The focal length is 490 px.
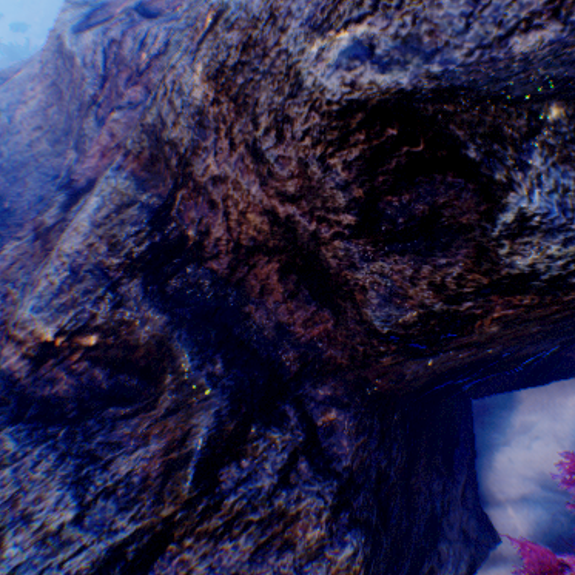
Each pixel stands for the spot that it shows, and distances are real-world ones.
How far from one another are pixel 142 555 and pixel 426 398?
1556 mm

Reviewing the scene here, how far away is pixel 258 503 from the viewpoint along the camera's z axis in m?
2.08

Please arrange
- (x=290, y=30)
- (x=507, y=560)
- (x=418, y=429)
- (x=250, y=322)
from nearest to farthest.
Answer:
(x=290, y=30) < (x=250, y=322) < (x=418, y=429) < (x=507, y=560)

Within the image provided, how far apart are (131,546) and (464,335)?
147cm

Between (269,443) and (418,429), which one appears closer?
(269,443)

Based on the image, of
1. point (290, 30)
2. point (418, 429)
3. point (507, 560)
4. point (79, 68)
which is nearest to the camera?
point (290, 30)

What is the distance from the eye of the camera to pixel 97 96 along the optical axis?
14.2 ft

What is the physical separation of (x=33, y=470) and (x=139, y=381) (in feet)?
1.67

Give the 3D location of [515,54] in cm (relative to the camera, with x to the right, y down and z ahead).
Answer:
(66, -67, 130)

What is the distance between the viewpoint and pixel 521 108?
1518mm

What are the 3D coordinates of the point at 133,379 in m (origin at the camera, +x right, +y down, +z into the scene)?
(-0.69, 0.42, 2.46)

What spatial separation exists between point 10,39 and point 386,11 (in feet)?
115

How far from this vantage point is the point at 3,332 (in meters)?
2.58

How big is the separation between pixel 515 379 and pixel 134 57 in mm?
3902

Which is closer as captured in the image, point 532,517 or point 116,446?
point 116,446

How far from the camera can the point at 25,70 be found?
623cm

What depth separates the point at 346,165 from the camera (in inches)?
63.0

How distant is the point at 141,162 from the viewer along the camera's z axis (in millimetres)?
2403

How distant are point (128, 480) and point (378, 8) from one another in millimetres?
1921

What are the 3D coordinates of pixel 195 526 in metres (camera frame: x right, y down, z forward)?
(-0.33, 0.90, 2.02)

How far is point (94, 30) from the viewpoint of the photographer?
4536 millimetres

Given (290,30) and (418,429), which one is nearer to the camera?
(290,30)

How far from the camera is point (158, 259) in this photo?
247cm
